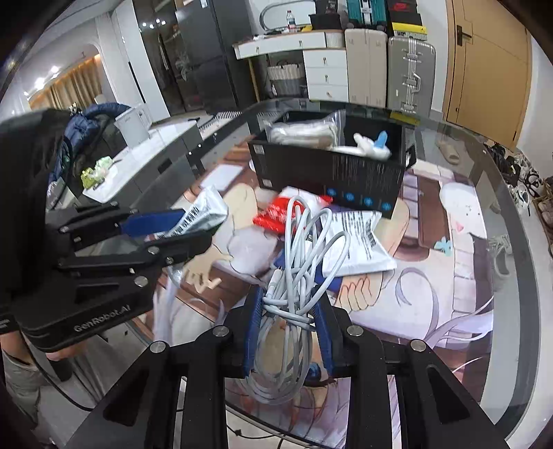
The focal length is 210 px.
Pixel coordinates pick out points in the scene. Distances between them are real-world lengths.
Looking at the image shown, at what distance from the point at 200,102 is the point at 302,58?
1311mm

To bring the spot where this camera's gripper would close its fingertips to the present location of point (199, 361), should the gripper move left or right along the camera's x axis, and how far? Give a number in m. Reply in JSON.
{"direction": "left", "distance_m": 0.031}

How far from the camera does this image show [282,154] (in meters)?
0.223

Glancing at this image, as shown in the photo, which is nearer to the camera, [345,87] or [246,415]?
[246,415]

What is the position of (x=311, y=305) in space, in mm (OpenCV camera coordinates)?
(13, 36, 110)

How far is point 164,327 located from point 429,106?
5.927 feet

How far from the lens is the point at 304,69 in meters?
1.375

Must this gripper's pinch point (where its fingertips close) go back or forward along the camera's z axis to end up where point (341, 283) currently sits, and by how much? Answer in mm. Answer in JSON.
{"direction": "forward", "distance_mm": 60}

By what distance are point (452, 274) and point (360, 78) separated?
64.57 inches

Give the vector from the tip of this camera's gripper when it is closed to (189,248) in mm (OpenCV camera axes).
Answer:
(-67, -30, 5)

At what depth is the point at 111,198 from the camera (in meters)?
0.581

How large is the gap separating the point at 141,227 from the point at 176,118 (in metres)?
3.023

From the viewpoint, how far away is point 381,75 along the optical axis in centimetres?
108.1

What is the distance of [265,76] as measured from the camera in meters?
1.704

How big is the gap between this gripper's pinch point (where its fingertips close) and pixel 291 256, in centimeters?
2.6

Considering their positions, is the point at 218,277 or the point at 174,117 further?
the point at 174,117

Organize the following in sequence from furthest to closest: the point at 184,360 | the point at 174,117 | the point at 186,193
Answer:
the point at 174,117, the point at 186,193, the point at 184,360

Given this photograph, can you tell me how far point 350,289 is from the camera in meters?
0.184

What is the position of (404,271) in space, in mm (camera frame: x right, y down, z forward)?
(116, 32, 185)

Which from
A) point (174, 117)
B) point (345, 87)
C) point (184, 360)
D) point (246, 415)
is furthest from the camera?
point (174, 117)

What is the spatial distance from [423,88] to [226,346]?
172.4 centimetres

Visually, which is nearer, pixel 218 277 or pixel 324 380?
pixel 324 380

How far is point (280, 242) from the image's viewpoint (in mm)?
227

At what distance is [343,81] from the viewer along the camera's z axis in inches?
50.11

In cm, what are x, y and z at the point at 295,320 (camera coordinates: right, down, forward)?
(0.5, 4.3, 10.7)

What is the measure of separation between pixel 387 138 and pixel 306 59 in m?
1.604

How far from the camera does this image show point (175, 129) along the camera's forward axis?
2.860 feet
